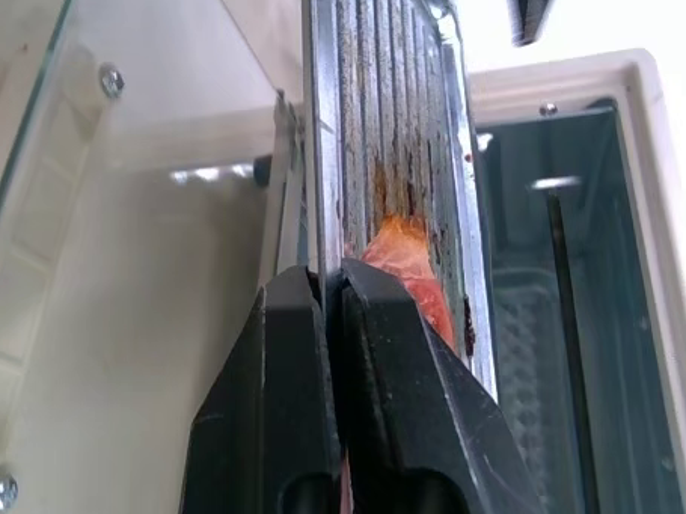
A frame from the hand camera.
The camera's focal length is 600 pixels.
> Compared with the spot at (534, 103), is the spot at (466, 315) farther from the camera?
no
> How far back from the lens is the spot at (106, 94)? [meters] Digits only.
0.187
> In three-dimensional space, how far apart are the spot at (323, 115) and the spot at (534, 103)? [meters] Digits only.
0.204
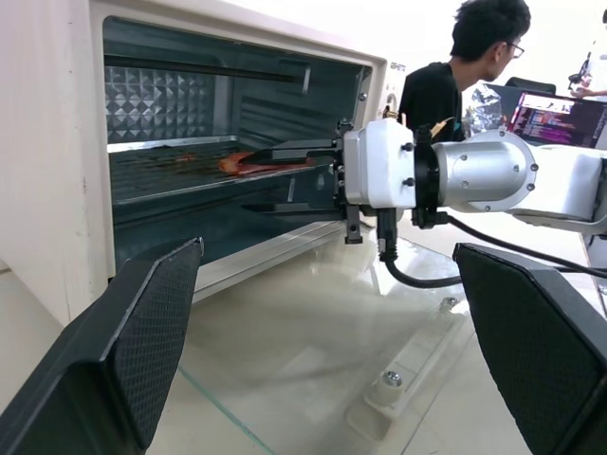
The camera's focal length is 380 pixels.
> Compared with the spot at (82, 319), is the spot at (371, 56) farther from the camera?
yes
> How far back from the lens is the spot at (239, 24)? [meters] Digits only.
0.203
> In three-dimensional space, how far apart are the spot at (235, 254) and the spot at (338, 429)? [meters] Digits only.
0.131
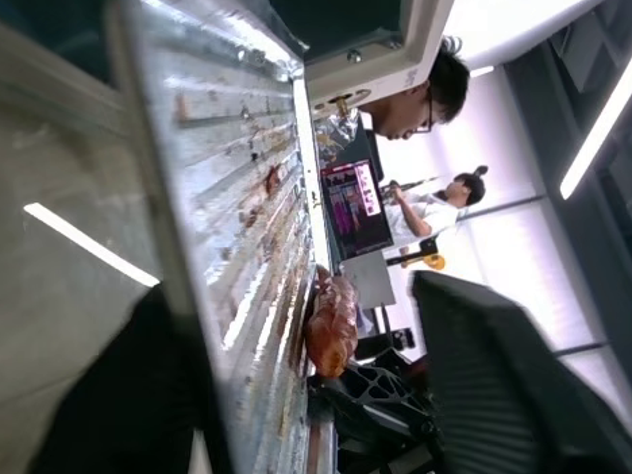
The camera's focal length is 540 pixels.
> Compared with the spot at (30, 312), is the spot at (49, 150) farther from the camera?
yes
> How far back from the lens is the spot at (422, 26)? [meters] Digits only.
0.326
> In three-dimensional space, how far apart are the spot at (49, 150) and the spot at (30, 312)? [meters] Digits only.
0.066
